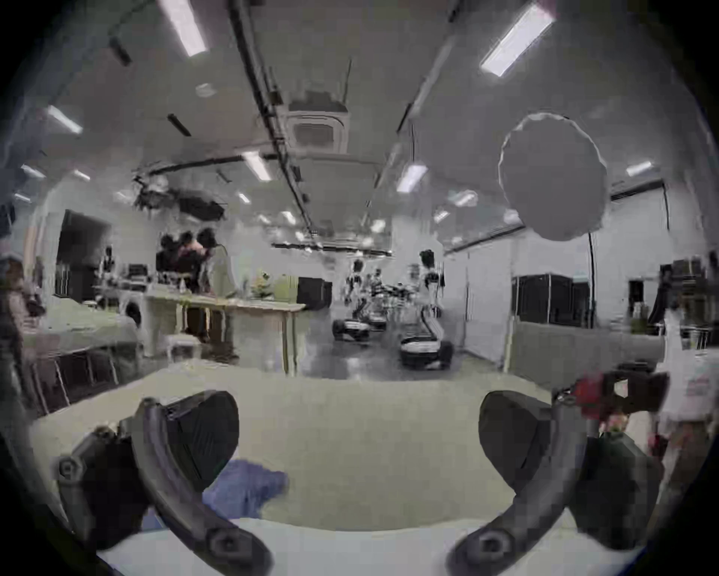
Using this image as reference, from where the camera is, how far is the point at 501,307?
97.50 inches

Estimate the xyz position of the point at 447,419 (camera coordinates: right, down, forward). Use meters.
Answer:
(0.332, 0.496, 0.666)

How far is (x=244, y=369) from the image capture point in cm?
100.6

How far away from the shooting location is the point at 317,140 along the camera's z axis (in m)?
2.789

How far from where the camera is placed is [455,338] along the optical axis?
3526mm

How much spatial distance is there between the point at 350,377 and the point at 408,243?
186.82 inches

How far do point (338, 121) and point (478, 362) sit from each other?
3.961 metres

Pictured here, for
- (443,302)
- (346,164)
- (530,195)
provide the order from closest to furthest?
(530,195) → (443,302) → (346,164)

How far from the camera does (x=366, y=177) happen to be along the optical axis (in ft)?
21.912

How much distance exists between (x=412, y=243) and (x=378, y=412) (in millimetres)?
5842

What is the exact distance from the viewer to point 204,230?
211.8cm

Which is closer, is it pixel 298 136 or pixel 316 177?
pixel 298 136

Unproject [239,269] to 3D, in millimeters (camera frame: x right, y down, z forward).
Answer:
(-4004, -629, 6330)

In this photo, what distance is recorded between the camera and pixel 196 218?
5532mm

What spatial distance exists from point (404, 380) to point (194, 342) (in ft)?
6.851

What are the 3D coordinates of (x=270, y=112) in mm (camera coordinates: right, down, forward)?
(-1366, -2691, 2335)

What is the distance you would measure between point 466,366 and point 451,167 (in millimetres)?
5757

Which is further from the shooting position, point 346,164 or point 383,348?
point 346,164

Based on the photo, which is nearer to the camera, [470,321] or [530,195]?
[530,195]

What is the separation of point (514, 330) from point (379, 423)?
1.029m

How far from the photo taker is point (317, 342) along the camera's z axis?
146.75 inches

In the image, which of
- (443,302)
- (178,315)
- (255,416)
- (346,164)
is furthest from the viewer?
(346,164)

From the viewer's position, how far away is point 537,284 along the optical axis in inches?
126.30
